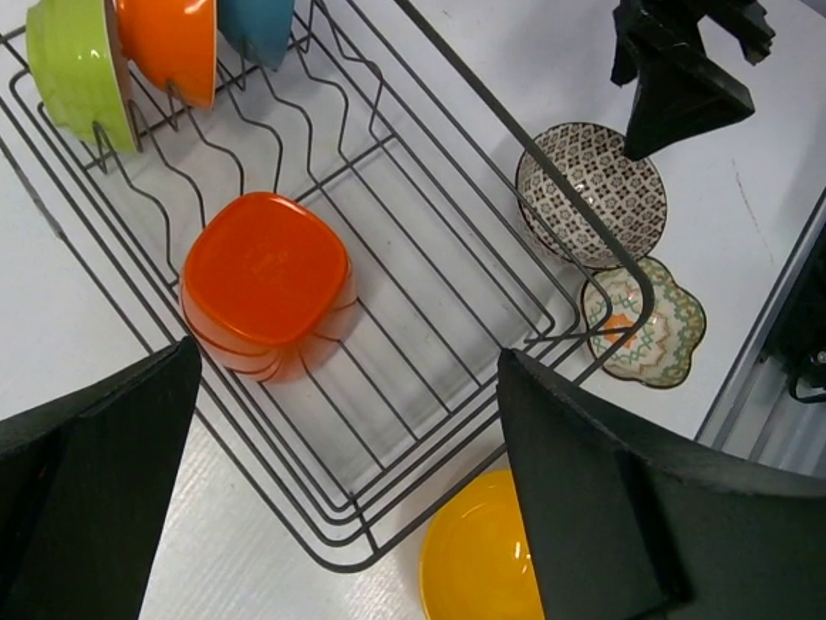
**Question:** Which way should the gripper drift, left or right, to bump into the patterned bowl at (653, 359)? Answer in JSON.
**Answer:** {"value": "right"}

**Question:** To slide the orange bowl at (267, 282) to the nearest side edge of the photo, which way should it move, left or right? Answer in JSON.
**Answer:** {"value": "left"}

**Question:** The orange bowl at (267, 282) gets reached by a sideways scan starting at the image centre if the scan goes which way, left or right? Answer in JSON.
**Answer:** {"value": "left"}

